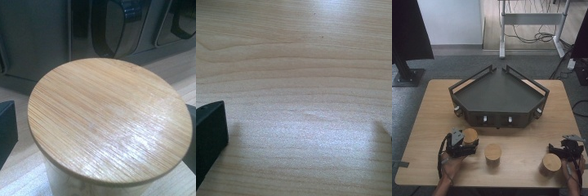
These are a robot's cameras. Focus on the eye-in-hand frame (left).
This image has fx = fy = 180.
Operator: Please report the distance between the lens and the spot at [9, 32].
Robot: 4.8 inches
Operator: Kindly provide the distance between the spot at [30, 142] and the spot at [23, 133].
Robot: 0.4 inches
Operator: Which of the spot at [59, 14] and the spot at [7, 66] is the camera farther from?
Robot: The spot at [7, 66]
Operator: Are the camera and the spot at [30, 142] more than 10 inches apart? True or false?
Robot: False
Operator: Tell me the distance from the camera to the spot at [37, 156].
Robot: 4.7 inches
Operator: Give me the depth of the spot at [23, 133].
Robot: 5.1 inches
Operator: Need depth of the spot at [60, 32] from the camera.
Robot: 5.0 inches
